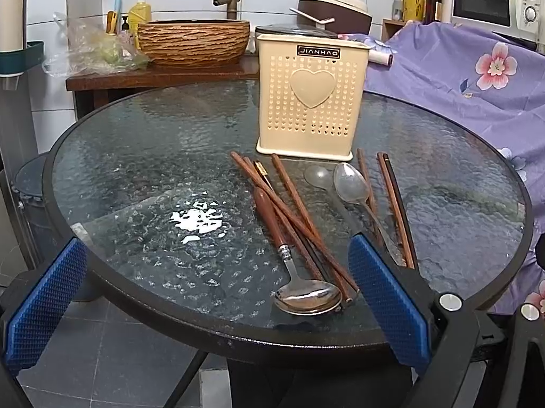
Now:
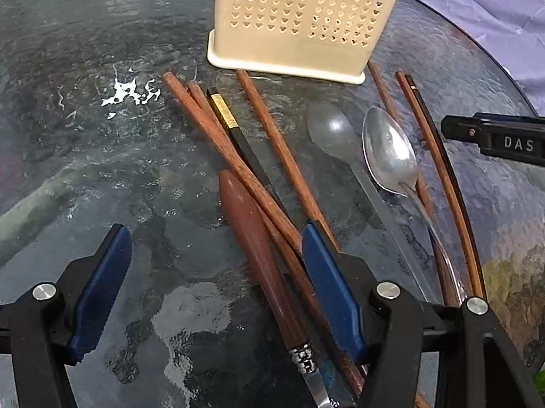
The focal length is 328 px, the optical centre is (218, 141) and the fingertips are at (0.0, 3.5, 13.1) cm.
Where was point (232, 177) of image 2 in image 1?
[261, 191]
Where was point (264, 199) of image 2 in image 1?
[278, 202]
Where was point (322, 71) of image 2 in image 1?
[322, 154]
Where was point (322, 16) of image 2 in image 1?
[317, 120]
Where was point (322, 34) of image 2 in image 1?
[318, 130]
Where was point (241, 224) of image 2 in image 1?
[264, 210]
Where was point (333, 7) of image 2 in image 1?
[322, 114]
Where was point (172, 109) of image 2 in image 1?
[234, 173]
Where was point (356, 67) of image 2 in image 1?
[344, 150]
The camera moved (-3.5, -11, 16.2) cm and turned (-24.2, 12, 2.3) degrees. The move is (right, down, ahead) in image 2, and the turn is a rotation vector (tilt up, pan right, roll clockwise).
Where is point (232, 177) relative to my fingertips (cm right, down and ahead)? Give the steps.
In image 1: (261, 191)
Lens distortion: small
With the camera's turn undone = (261, 191) rotated by (24.2, -12, -2.3) degrees = (190, 49)
Disparity in y = 49 - 177 = -128 px
Pixels from centre = 49 - 141 = -92 px
Depth = (focal length * move down - pixels from centre * move ahead) / disparity = (328 * (-11) - (-92) * 16.2) / (-128) = (-3608 - (-1490.4)) / (-128) = -2117.6 / (-128) = 16.5 cm
Right of the camera = (x - centre x) * depth / focal length = (232 - 218) * 16.5 / 328 = 0.7 cm
Down from the camera = (y - centre y) * depth / focal length = (177 - 141) * 16.5 / 328 = 1.8 cm
From the fingertips = (right, down, depth) - fingertips = (0.7, 1.8, 16.5) - (0.0, 3.5, 13.1) = (0.7, -1.7, 3.4) cm
Between the fingers? no
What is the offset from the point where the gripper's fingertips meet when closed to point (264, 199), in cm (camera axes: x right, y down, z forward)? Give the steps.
In image 1: (278, 202)
Lens distortion: small
With the camera's turn undone = (278, 202) rotated by (24.2, -12, -2.3) degrees = (208, 60)
Disparity in y = 60 - 199 = -139 px
Pixels from centre = 60 - 141 = -81 px
Depth = (focal length * move down - pixels from centre * move ahead) / disparity = (328 * (-11) - (-81) * 16.2) / (-139) = (-3608 - (-1312.2)) / (-139) = -2295.8 / (-139) = 16.5 cm
Right of the camera = (x - centre x) * depth / focal length = (264 - 218) * 16.5 / 328 = 2.3 cm
Down from the camera = (y - centre y) * depth / focal length = (199 - 141) * 16.5 / 328 = 2.9 cm
From the fingertips = (right, down, depth) - fingertips = (2.3, 2.9, 16.5) - (0.0, 3.5, 13.1) = (2.3, -0.6, 3.4) cm
Between the fingers? no
